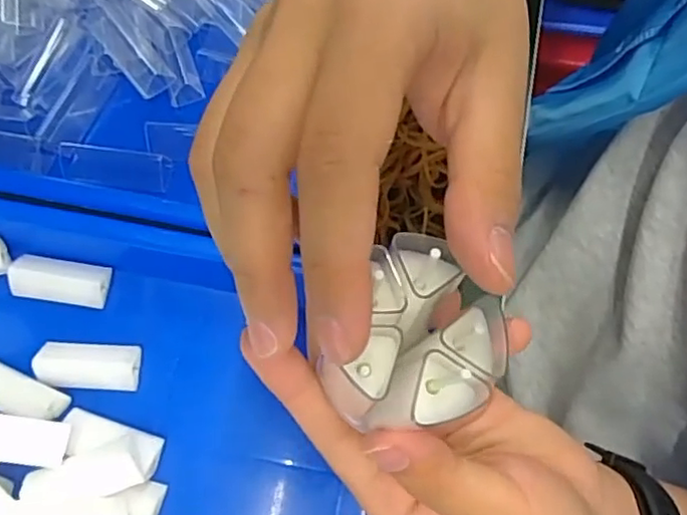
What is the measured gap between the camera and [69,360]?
0.297 m

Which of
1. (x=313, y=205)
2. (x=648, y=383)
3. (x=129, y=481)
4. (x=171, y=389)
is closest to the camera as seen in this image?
(x=313, y=205)

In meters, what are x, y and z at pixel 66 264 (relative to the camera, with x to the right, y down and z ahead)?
(-0.139, 0.004, 0.319)

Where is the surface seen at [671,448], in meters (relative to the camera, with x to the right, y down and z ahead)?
(0.183, 0.106, 0.351)

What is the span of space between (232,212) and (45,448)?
181 millimetres

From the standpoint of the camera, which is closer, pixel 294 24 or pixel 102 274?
pixel 294 24

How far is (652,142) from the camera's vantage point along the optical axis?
32.0 centimetres

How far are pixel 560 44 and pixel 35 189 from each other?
0.563 metres

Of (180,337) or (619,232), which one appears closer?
(180,337)

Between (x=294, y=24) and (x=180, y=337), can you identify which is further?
(x=180, y=337)

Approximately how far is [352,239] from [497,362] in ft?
0.162

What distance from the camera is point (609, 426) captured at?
36.3cm

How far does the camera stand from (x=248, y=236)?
146 millimetres

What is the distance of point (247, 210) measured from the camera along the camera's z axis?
0.144 meters

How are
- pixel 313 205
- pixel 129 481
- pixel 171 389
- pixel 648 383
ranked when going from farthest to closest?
pixel 648 383
pixel 171 389
pixel 129 481
pixel 313 205

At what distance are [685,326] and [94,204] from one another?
30.4 cm

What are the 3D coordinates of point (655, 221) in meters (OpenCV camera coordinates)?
(0.150, -0.017, 0.304)

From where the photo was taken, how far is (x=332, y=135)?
134 mm

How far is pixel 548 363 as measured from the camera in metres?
0.403

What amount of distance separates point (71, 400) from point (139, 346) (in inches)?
1.49

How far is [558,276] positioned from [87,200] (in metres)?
0.267

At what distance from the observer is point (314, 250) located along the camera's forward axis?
13.7cm

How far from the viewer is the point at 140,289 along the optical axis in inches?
12.59
